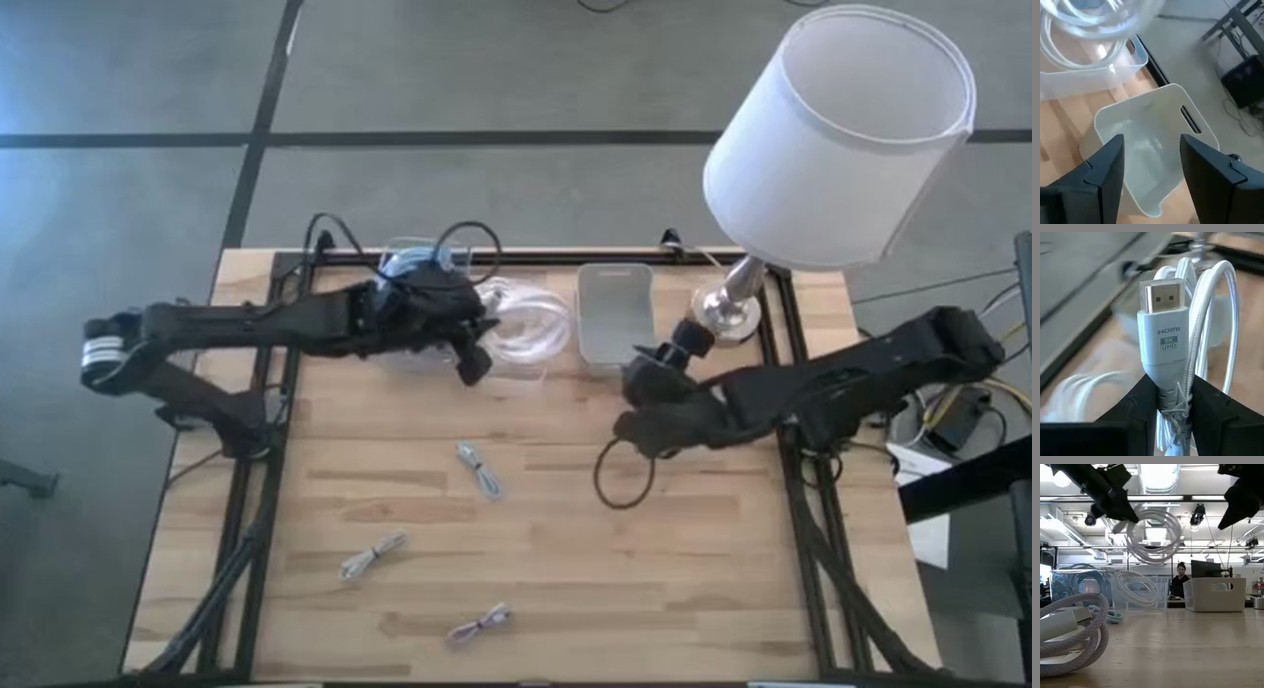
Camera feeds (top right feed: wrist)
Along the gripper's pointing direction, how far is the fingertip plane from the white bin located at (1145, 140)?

22.1 centimeters

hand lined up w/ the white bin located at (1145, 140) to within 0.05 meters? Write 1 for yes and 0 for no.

0

